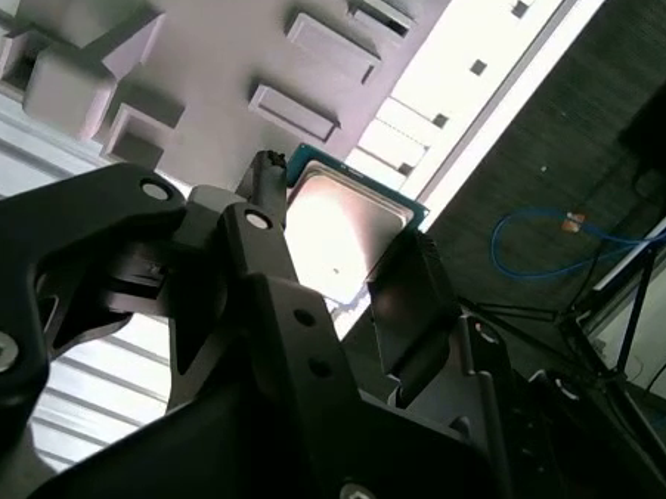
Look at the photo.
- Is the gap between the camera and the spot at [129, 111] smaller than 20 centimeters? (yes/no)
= no
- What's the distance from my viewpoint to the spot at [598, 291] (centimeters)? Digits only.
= 123.6
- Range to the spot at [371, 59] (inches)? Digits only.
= 13.8
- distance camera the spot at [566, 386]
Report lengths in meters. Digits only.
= 0.120
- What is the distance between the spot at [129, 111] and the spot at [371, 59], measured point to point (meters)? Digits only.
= 0.145
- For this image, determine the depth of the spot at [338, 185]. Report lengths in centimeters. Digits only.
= 15.2
